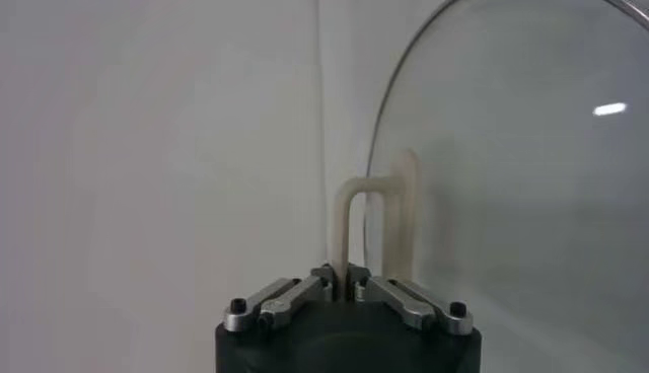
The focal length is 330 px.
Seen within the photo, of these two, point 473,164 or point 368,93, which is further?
point 368,93

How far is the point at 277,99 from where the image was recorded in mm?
525

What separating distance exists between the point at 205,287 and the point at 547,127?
0.503m

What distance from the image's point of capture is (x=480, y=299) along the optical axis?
20.9cm

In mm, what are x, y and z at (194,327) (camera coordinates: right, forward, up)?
(-207, 521, -220)

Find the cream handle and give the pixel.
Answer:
[342,228]

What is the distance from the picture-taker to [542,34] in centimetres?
15.7

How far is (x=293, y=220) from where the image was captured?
54.1 centimetres

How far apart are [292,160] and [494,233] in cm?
38.0

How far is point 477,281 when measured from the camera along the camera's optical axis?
0.211 meters

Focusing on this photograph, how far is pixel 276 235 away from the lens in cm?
53.8

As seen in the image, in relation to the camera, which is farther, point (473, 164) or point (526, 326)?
point (473, 164)

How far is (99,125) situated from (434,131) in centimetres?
46.7

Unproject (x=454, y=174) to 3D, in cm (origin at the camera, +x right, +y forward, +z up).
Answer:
(8.9, 23.0, 0.9)

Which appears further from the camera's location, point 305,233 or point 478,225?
point 305,233

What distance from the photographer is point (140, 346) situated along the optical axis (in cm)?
50.7

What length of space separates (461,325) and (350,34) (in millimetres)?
383

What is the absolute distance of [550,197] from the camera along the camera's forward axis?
15.9 centimetres
